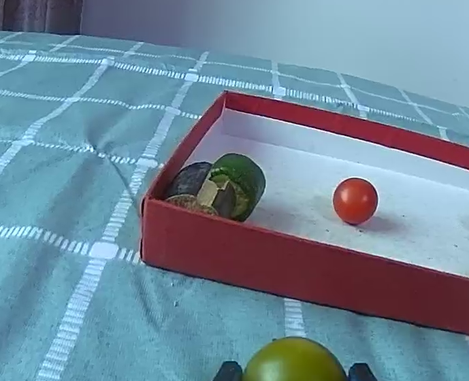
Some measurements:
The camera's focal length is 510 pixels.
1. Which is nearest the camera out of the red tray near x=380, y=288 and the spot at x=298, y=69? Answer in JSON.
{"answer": "red tray near x=380, y=288"}
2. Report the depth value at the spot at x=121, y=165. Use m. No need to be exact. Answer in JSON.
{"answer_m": 0.31}
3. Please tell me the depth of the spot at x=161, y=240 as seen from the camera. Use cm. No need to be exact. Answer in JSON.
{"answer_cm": 22}
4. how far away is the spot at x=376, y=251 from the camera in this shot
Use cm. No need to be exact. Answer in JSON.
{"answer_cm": 27}
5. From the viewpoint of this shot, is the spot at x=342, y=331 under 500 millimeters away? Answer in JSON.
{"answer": true}
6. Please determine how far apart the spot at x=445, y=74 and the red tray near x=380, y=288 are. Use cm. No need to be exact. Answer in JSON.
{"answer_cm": 102}
